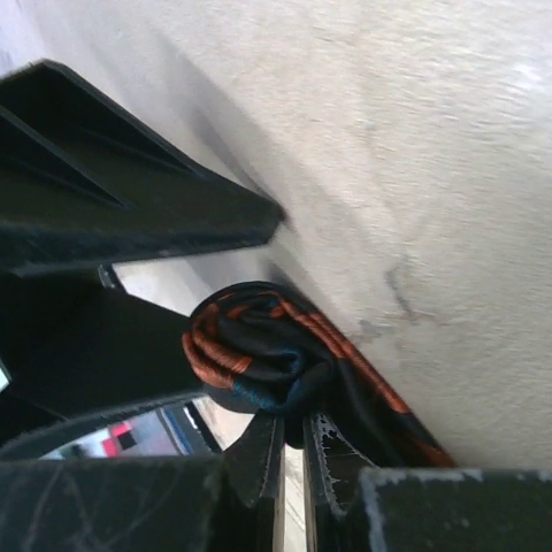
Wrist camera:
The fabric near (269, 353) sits fourteen centimetres from the camera.
